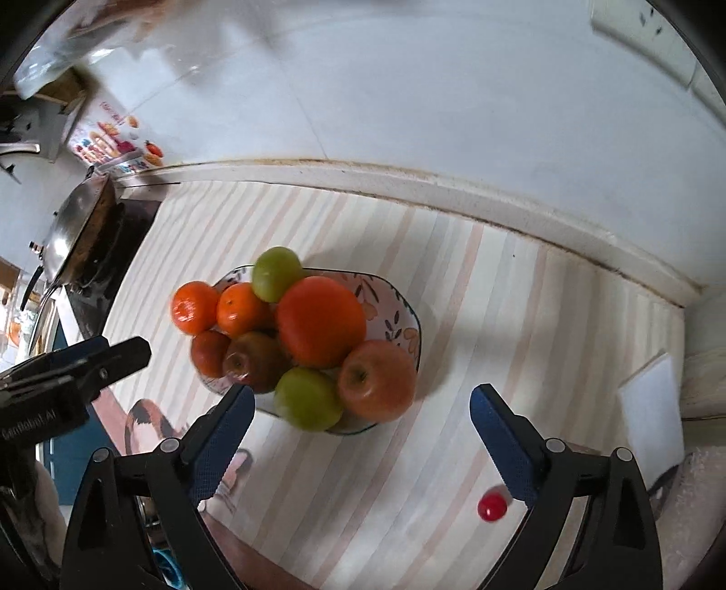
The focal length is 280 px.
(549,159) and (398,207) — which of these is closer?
(549,159)

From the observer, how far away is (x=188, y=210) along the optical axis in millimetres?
452

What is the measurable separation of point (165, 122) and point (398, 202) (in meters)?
0.431

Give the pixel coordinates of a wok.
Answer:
(68, 232)

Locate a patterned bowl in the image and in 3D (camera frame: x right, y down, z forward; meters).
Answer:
[399,318], at (0.037, 0.010, 0.265)

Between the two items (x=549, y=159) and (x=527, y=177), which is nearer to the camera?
(x=549, y=159)

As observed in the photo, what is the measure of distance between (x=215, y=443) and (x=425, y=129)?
285mm

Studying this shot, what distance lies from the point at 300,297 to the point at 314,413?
96mm

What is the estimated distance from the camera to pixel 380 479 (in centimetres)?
23.5

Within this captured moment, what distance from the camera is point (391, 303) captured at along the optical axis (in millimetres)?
271

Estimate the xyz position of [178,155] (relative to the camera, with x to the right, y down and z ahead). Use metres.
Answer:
(-0.377, -0.313, 0.422)

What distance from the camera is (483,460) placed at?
21.9 cm

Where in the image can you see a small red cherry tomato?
(491, 507)

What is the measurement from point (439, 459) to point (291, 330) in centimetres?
18.2

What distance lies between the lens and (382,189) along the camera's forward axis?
328 millimetres

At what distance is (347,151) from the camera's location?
0.301m

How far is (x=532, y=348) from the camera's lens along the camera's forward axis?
24.1cm

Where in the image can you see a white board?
(654,409)

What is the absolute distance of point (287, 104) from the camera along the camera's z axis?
0.811 feet

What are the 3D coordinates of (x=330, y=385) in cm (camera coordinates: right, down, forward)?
(-2.6, 6.4, 22.5)
